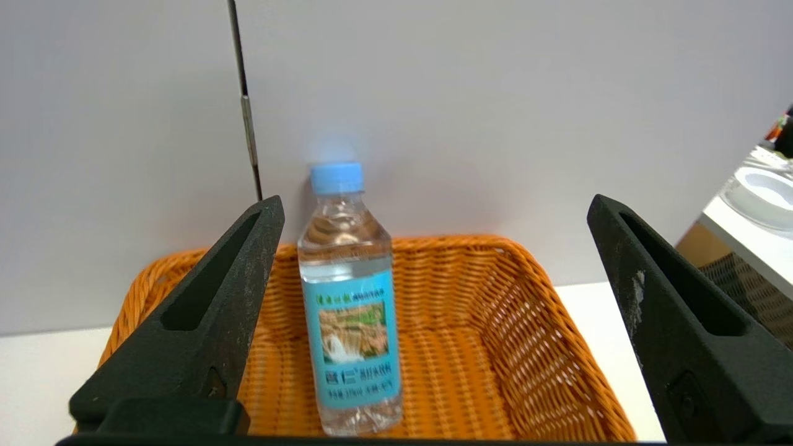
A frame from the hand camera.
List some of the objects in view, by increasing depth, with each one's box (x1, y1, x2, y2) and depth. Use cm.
clear plastic water bottle: [298, 162, 402, 436], 24.3 cm
brown wicker basket: [102, 236, 635, 441], 34.7 cm

